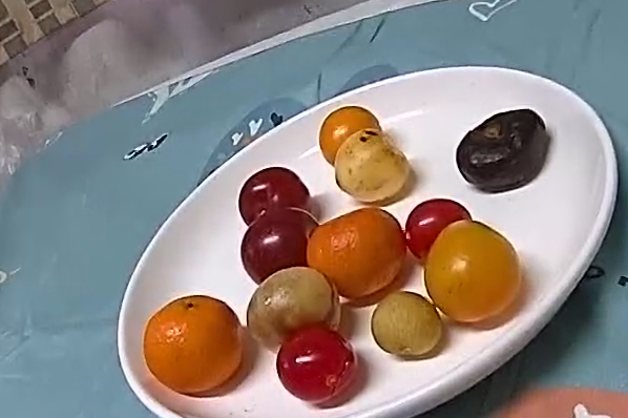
Hmm, which would you say is smaller in real life, the dark fruit @ (501, 152) or the yellow-green fruit @ (407, 328)?
[A] the yellow-green fruit
[B] the dark fruit
A
Quick check: is the small yellow fruit @ (373, 167) more than 0.096 m wide?
[A] No
[B] Yes
A
right or left: where does the white plate @ (553, 220) have to go to get to the yellow-green fruit @ (407, 328)?
[A] right
[B] left
B
What horizontal direction, left or right, takes the dark fruit @ (501, 152) to the small yellow fruit @ (373, 167) in this picture?
[A] left
[B] right
A
To put the yellow-green fruit @ (407, 328) at the white plate @ (553, 220), which way in the frame must it move? Select up or down.
[A] down
[B] up
B
From the yellow-green fruit @ (407, 328), is the small yellow fruit @ (373, 167) down or up in the frame?
[A] down
[B] up
B
Which way does the dark fruit @ (501, 152) have to go in the picture to reach the yellow-green fruit @ (407, 328)? Up or down?
[A] up
[B] down
B
